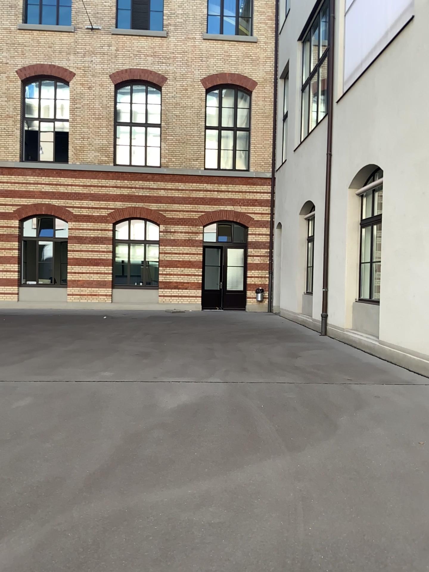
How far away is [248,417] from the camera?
14.5 feet

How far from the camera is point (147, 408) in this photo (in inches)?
182

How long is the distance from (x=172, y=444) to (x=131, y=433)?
0.42m

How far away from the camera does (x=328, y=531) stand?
2518mm

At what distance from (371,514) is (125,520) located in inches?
54.2

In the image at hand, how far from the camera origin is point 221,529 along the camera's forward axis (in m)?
2.54

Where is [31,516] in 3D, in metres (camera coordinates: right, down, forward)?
(-1.02, 1.28, 2.64)

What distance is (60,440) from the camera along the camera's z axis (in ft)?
12.4

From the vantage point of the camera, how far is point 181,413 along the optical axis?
449 centimetres

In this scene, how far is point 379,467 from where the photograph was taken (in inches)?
132

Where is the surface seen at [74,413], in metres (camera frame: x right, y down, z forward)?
(-1.31, 1.20, 4.42)

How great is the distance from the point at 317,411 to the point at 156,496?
2206mm

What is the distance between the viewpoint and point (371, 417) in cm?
449

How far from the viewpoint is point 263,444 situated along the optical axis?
12.3 ft

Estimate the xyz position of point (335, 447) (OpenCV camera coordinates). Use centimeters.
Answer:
(93, 127, 372)
